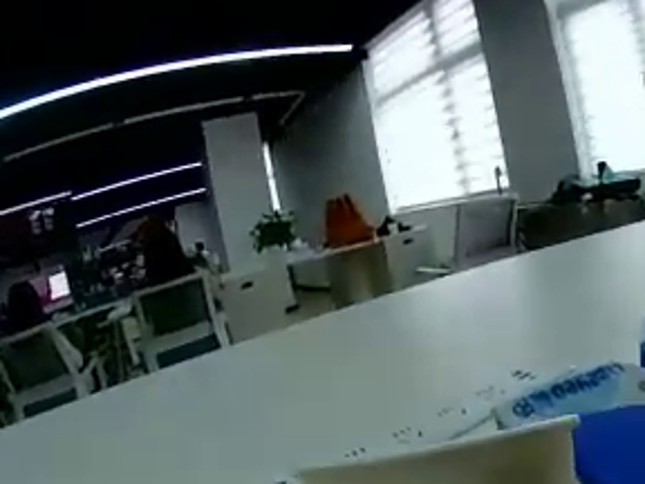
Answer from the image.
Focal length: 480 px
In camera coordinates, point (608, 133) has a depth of 2.48 m.
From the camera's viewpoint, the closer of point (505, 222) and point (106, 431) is point (106, 431).
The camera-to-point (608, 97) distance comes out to 2.44 m.
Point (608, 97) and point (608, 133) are 0.23 m apart.
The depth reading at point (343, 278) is 2.89 m.
